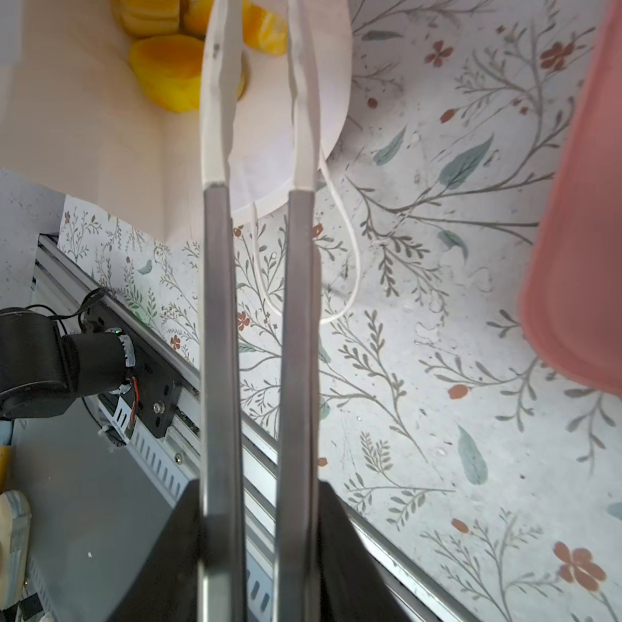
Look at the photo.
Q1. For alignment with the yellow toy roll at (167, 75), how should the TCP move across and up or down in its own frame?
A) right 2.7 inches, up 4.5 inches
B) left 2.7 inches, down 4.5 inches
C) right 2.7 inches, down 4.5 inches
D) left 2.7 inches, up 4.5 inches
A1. D

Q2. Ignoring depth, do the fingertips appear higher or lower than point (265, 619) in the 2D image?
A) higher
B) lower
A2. A

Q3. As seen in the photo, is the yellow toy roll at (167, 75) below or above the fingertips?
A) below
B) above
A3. B

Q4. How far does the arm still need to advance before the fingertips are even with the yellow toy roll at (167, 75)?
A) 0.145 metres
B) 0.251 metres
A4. B

